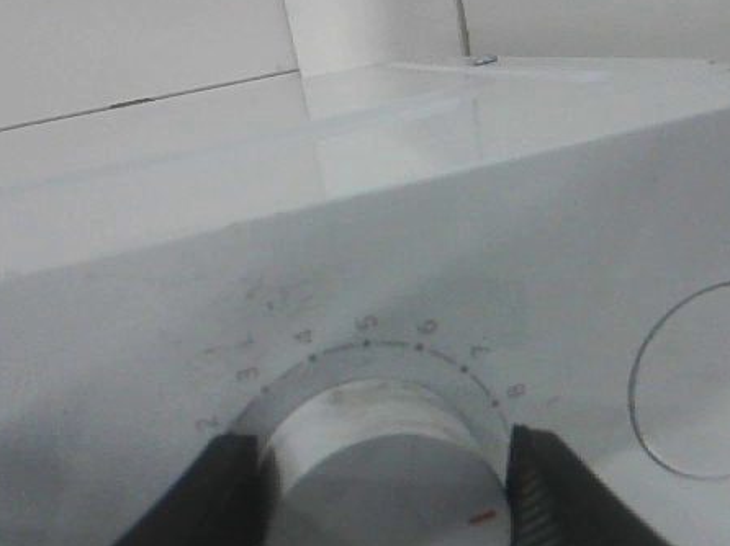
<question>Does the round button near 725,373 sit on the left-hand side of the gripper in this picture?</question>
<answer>no</answer>
